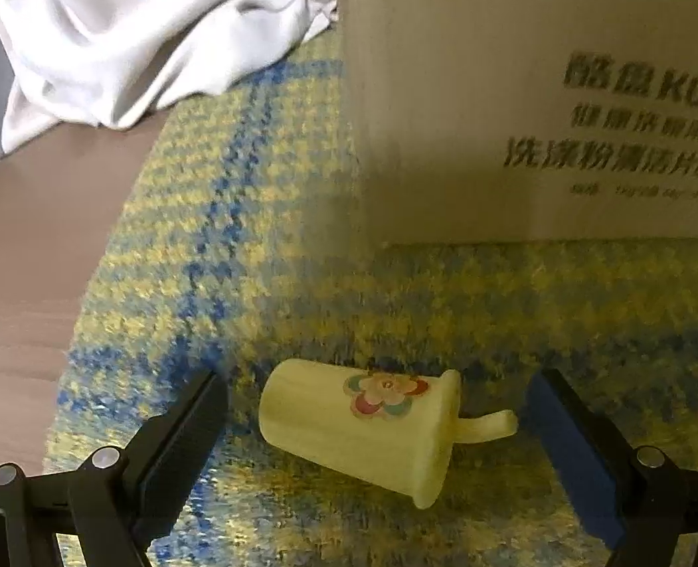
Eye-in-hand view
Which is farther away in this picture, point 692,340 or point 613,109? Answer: Point 692,340
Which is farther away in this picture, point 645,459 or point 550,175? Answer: Point 550,175
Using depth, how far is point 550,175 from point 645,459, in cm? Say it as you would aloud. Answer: Eleven centimetres
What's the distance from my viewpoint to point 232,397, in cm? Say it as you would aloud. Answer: Fifteen centimetres
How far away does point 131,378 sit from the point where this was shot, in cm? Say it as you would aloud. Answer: Sixteen centimetres
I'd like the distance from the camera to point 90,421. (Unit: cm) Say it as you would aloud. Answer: Fifteen centimetres
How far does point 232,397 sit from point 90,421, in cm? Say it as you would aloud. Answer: Seven centimetres
